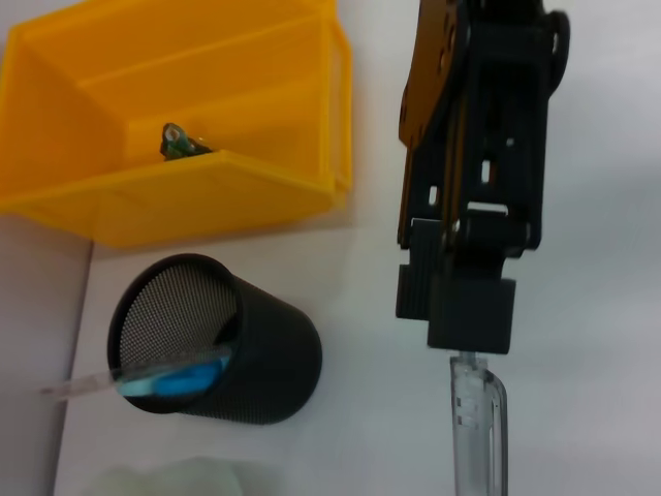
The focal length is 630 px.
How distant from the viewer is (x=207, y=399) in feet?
0.992

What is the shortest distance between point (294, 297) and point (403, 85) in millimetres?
167

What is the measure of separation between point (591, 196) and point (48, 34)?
366 millimetres

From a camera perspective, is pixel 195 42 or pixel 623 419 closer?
pixel 623 419

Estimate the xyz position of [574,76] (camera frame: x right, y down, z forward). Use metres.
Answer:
(0.155, -0.108, 0.393)

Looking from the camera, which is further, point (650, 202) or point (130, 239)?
point (130, 239)

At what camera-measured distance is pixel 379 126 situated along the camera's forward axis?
1.438 feet

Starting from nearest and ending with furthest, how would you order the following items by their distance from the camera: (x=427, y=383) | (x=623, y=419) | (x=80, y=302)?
(x=623, y=419) → (x=427, y=383) → (x=80, y=302)

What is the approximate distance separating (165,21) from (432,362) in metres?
0.278

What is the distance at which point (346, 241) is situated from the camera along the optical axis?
1.376ft

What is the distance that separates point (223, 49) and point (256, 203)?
0.125 meters

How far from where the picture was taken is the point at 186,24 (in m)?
0.420

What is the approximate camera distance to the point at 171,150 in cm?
44.9

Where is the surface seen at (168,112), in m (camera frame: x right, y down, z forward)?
(-0.125, -0.112, 0.512)

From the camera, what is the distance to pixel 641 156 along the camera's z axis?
0.362 m

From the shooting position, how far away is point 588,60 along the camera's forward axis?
393 mm

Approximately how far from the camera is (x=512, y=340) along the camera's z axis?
358 millimetres

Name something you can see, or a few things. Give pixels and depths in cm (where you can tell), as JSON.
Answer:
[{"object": "black mesh pen holder", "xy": [212, 346]}, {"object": "blue scissors", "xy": [181, 379], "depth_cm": 29.8}, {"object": "yellow trash can", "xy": [197, 197], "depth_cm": 38.0}, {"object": "grey-silver pen", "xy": [477, 428]}]
